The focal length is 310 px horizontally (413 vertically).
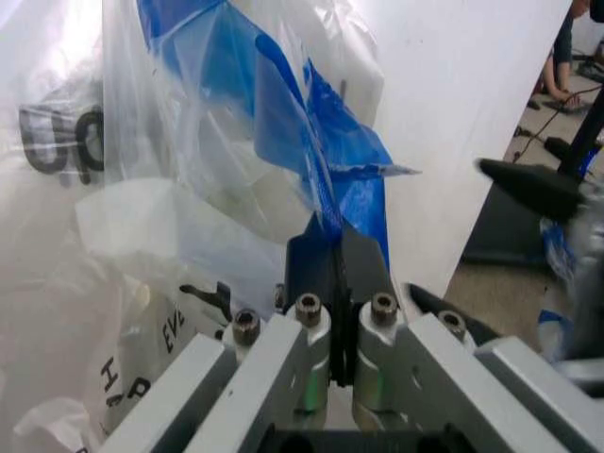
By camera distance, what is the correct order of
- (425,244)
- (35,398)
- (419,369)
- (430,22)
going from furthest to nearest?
1. (425,244)
2. (430,22)
3. (35,398)
4. (419,369)

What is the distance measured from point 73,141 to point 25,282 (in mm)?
87

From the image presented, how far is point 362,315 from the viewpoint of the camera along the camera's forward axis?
91 mm

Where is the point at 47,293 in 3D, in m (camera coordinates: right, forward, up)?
(-0.183, 0.219, -0.036)

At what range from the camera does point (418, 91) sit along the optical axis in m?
0.366

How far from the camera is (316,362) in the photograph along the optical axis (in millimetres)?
90

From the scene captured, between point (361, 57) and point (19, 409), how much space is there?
1.178 ft

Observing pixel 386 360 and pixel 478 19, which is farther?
pixel 478 19

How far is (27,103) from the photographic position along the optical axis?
182 mm

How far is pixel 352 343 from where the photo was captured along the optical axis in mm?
98

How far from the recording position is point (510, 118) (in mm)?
479

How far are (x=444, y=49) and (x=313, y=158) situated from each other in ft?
1.017

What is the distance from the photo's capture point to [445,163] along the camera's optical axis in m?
0.455

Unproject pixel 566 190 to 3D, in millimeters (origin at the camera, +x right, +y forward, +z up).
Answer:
(178, 202, 18)

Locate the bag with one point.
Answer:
(354, 189)

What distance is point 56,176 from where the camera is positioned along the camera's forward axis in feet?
0.637

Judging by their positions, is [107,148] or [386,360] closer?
[386,360]

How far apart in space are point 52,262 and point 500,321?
908 mm
